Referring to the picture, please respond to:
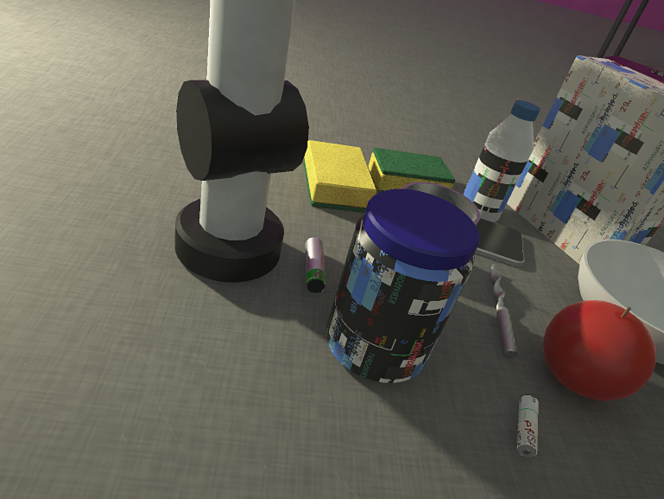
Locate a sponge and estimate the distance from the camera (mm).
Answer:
(338,176), 580 mm

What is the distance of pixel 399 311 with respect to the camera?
337 mm

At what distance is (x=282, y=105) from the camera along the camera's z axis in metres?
0.384

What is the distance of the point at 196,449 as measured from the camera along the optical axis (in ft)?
1.025

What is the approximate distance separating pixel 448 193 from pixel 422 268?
0.150 metres

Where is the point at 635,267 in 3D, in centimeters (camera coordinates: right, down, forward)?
(34.3, 2.0, 55.5)

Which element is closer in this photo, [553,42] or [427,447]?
[427,447]

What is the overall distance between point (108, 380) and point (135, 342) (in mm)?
37

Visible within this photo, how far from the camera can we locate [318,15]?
1.427 metres

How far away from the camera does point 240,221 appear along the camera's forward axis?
1.400 ft

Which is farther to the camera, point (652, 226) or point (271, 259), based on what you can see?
point (652, 226)

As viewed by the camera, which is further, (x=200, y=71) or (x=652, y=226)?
(x=200, y=71)

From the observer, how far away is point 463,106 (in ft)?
3.338

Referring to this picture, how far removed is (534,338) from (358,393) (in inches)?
7.90

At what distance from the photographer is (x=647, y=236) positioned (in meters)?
0.573

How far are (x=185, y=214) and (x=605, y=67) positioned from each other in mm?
484

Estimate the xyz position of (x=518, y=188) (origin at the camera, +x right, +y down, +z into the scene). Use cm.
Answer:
(25.6, -8.3, 67.3)

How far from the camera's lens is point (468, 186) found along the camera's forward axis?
2.096 ft

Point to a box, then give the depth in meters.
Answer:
[601, 159], 0.564 meters
